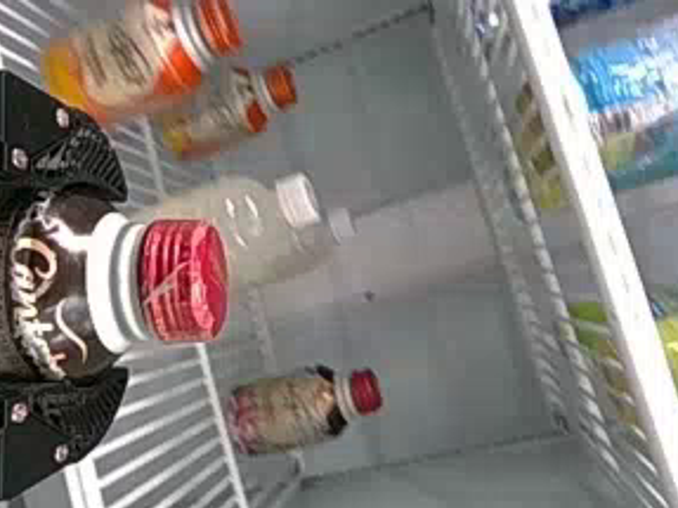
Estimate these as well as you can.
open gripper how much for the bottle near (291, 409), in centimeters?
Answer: roughly 5.9 centimeters
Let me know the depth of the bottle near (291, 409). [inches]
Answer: roughly 16.5 inches
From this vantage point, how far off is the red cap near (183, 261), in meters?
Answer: roughly 0.156 meters
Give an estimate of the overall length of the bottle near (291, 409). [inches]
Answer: roughly 5.1 inches
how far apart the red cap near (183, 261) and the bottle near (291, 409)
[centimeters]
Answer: roughly 28.8 centimeters
